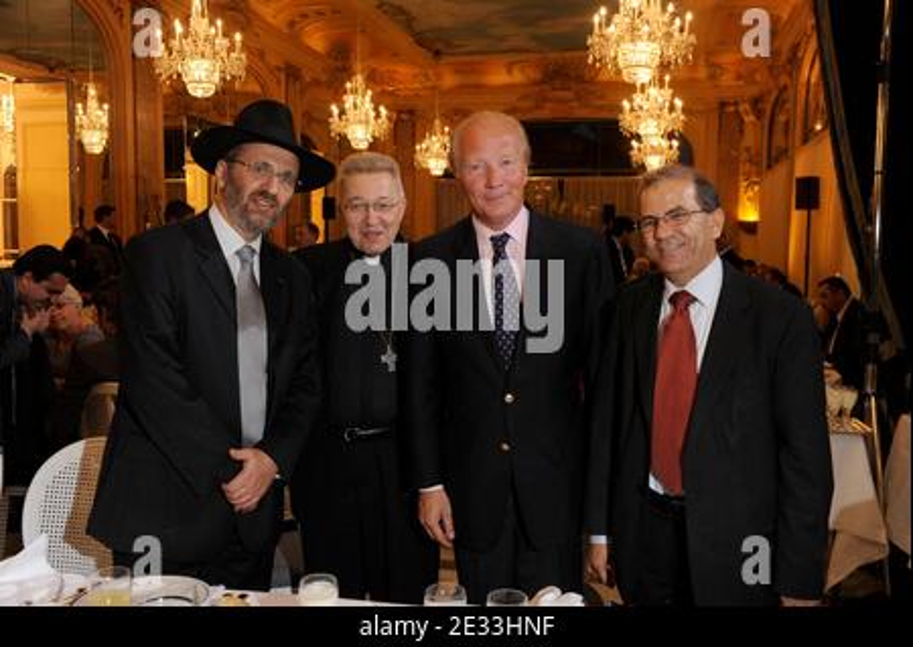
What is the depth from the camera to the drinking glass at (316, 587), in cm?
165.2
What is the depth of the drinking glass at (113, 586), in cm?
159.0
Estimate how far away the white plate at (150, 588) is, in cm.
162.3
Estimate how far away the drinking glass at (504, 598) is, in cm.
155.9
